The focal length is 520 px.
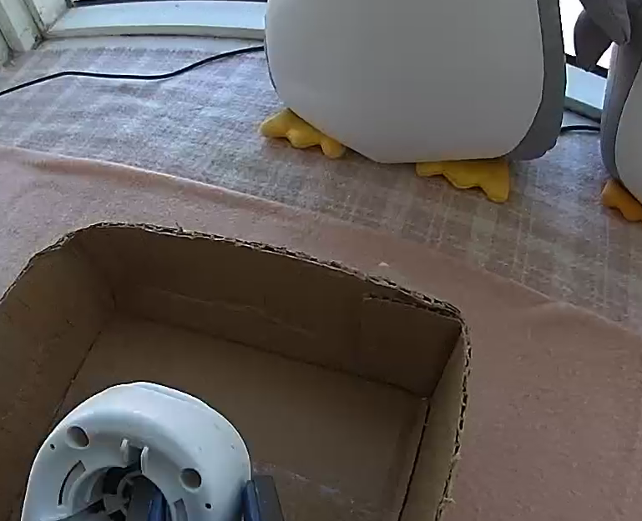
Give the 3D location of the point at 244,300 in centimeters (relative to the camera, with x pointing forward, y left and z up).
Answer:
(20.4, 3.1, -1.6)

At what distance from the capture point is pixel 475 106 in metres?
0.258

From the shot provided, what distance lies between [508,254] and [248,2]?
1.011 feet

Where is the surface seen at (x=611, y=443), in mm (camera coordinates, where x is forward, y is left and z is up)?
(197, -136, -72)

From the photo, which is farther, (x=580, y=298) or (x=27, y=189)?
(x=27, y=189)

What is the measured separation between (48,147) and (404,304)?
300 mm

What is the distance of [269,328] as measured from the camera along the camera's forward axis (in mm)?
209

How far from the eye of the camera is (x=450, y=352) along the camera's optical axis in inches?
6.87

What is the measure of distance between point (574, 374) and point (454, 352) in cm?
9.1

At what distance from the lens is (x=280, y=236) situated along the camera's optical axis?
26.8cm

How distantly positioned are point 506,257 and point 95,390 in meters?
0.213

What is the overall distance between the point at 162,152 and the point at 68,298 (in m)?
0.147

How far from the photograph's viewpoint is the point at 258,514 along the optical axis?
97 millimetres

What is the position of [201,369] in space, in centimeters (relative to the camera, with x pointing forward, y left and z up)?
(21.6, 5.1, -4.7)

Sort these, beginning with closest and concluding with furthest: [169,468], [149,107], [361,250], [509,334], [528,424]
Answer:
[169,468]
[528,424]
[509,334]
[361,250]
[149,107]

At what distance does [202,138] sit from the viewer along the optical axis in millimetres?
330

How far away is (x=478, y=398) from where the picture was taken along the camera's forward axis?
0.697 feet

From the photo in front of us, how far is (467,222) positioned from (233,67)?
0.728 feet

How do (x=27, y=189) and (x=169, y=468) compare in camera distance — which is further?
(x=27, y=189)

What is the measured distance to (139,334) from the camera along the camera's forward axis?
8.95 inches

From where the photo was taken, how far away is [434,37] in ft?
0.773

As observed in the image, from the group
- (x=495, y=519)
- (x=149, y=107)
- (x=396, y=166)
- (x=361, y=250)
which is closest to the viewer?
(x=495, y=519)

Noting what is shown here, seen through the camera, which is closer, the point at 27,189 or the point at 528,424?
the point at 528,424
